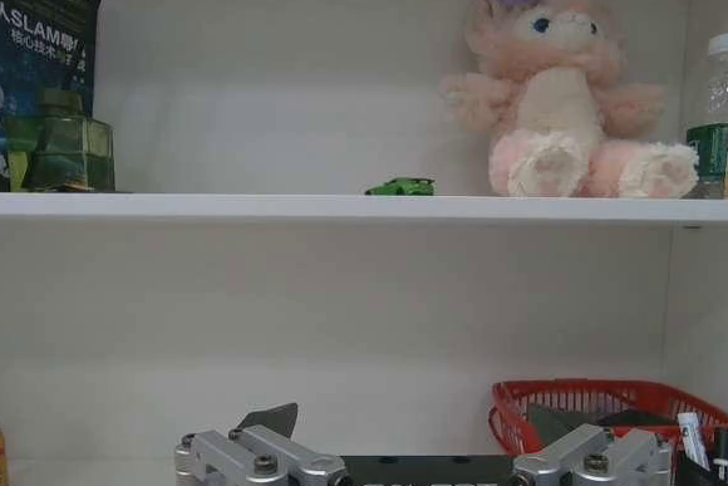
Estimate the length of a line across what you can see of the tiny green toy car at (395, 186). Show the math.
Physical span: about 6.4 cm
Edges: (374, 186), (434, 186)
Span in pixels = 434 - 374 = 60 px
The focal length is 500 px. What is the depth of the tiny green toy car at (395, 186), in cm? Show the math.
Distance from the camera = focal length * physical span / span in pixels = 500 * 6.4 / 60 = 53.3 cm
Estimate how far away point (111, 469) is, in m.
0.666
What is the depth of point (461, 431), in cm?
70.3
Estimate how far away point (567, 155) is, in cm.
44.7
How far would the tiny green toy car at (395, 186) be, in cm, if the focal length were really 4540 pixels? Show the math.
Distance from the camera = focal length * physical span / span in pixels = 4540 * 6.4 / 60 = 484.3 cm
